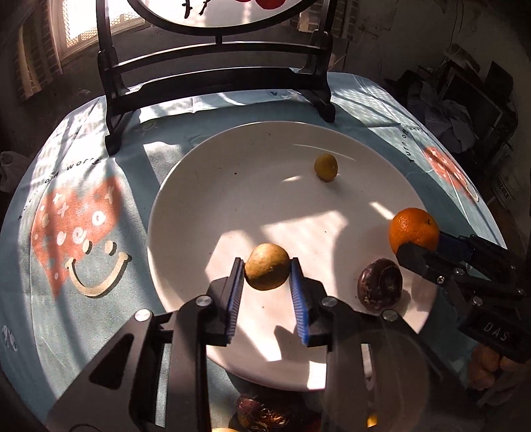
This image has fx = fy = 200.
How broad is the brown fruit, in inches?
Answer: 1.0 inches
